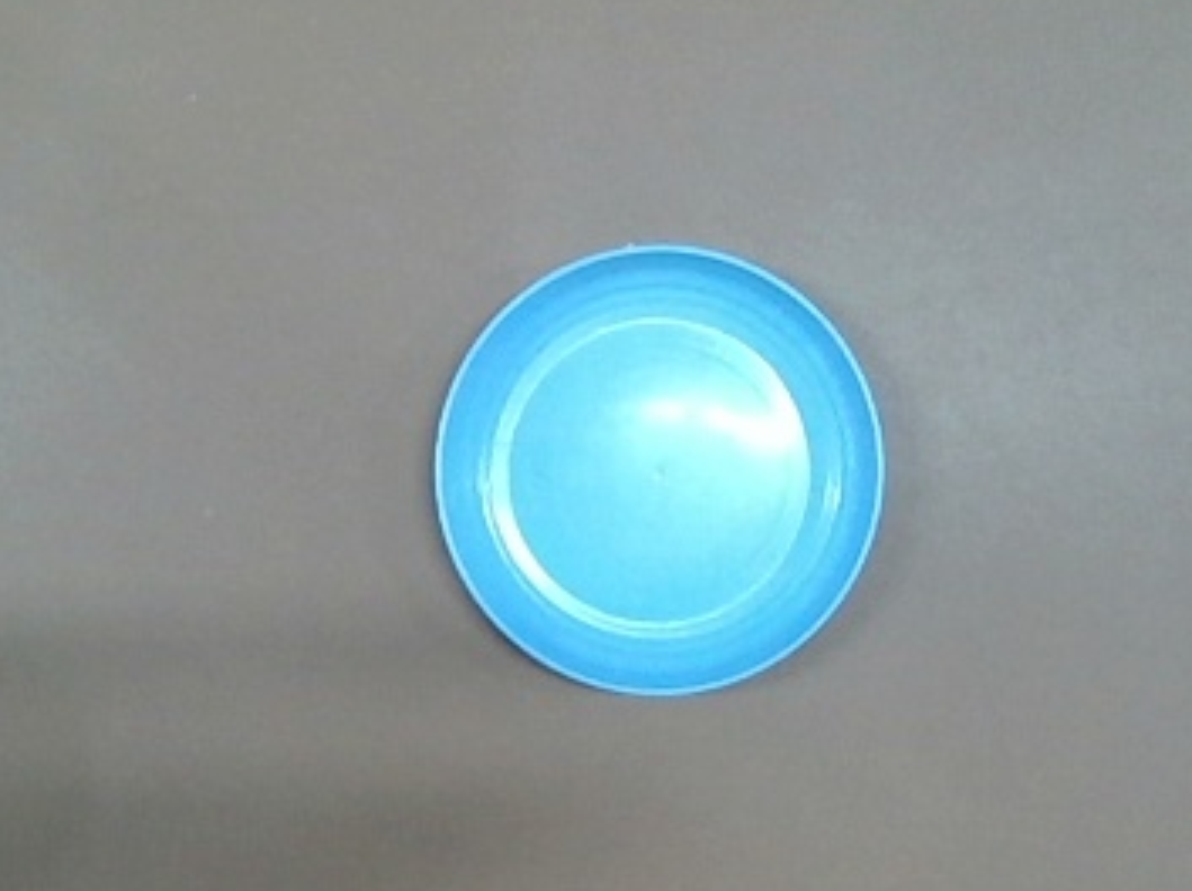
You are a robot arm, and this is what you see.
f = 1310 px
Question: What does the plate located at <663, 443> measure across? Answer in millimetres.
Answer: approximately 197 mm

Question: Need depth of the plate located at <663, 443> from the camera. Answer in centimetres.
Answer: approximately 58.8 cm

